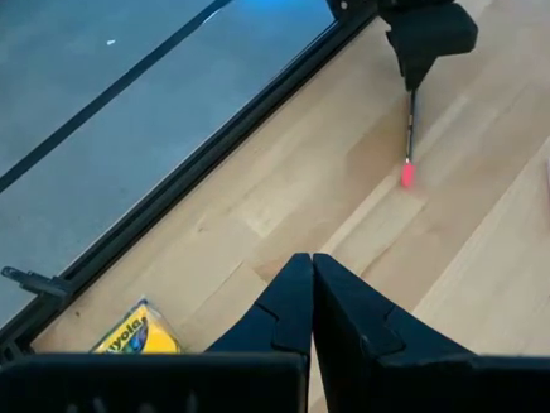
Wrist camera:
1. Is the point at column 341, row 246 or the point at column 292, row 6 the nearer one?
point at column 341, row 246
2. From where this photo was taken, how far away is the point at column 188, row 244 in cm? Roughly is fine.
40
3. is the point at column 538, row 258 nearer to camera compared to the point at column 152, row 96
Yep.
4. Which one is more distant from the lens: the point at column 14, row 205 or the point at column 188, row 230?
point at column 14, row 205
5. what's the real distance the point at column 538, row 258 to the point at column 188, row 244
(in cm) Roughly is fine.
31
